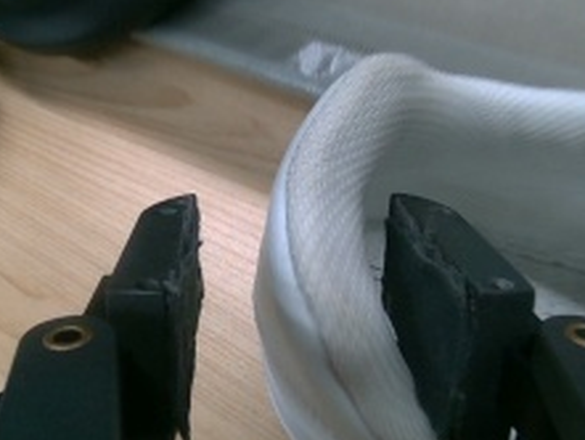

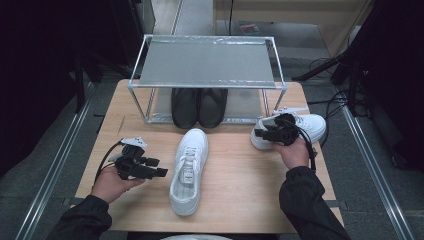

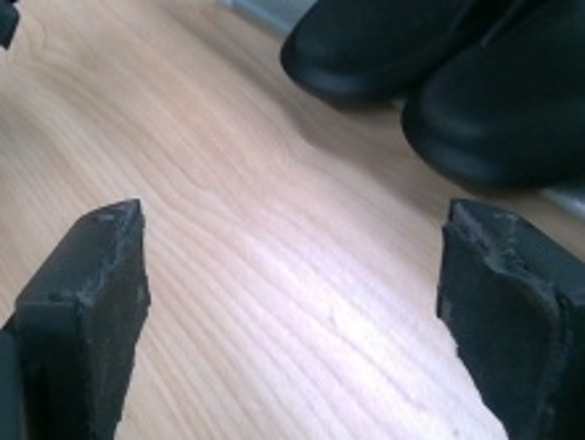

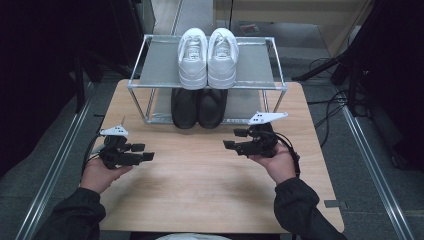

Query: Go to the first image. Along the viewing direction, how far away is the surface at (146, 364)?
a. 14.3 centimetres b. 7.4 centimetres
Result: b. 7.4 centimetres
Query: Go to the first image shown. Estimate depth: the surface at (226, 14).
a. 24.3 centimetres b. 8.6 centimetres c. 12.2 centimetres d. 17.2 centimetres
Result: a. 24.3 centimetres
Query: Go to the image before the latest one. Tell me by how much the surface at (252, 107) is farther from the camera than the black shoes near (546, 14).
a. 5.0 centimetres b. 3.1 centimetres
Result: a. 5.0 centimetres
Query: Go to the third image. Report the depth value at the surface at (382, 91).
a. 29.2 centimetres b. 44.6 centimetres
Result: a. 29.2 centimetres
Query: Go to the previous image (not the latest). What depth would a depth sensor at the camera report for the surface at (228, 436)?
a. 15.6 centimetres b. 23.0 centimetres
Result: b. 23.0 centimetres
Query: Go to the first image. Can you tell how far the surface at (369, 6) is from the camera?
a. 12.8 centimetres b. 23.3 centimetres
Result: b. 23.3 centimetres
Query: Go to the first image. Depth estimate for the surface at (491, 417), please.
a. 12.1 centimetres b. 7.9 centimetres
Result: b. 7.9 centimetres
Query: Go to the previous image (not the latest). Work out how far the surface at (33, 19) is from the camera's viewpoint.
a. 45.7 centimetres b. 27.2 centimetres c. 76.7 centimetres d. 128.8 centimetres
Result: a. 45.7 centimetres
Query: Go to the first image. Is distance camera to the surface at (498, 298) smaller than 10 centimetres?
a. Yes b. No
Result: a. Yes
